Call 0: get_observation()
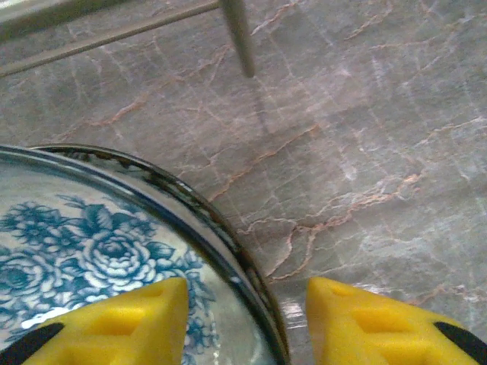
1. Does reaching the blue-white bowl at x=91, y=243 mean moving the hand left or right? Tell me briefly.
Left, as far as I can tell.
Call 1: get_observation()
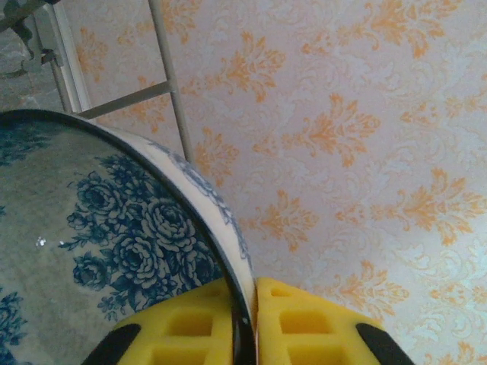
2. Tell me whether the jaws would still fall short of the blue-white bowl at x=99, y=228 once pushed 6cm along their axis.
no
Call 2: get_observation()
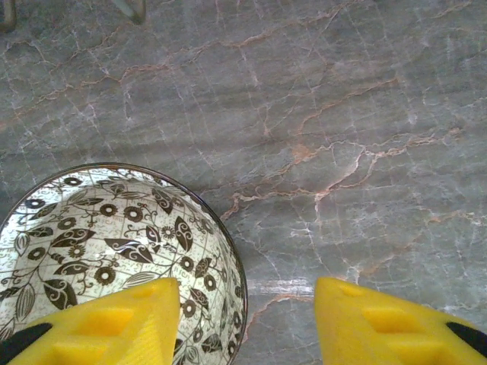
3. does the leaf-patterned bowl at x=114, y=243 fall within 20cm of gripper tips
yes
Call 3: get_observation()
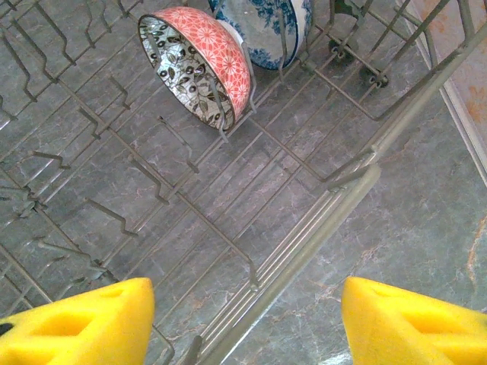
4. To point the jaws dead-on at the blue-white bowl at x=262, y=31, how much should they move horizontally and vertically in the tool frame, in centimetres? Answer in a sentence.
I'd say 2cm right and 8cm up.
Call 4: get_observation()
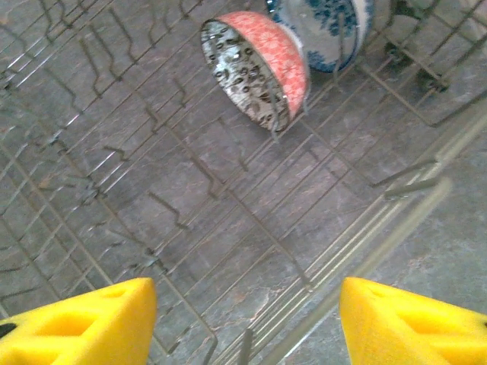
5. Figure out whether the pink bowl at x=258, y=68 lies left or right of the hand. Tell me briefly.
Should be right.
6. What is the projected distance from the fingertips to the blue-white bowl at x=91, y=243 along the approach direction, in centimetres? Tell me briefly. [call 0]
1cm forward.
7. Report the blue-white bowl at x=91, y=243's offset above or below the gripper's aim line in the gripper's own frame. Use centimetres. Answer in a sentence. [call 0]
Shift 1cm up to line up.
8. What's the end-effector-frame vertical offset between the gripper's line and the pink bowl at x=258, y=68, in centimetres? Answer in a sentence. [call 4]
Nudge it 4cm up.
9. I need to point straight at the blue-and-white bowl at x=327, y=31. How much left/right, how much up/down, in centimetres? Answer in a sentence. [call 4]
9cm right and 8cm up should do it.
